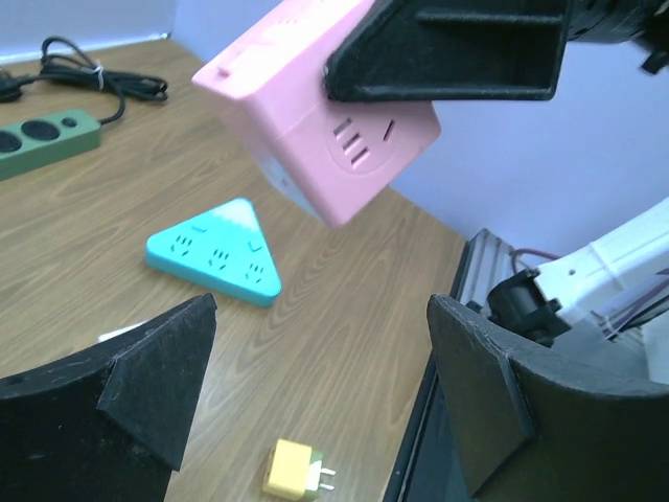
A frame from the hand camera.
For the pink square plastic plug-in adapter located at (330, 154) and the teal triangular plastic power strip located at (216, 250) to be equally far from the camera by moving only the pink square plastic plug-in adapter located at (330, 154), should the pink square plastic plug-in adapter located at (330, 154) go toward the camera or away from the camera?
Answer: away from the camera
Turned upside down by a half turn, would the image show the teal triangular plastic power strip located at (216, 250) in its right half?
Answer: yes
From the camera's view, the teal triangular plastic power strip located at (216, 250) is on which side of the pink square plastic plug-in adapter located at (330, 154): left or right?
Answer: left
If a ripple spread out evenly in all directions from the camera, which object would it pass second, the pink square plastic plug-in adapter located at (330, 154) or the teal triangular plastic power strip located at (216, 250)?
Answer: the teal triangular plastic power strip
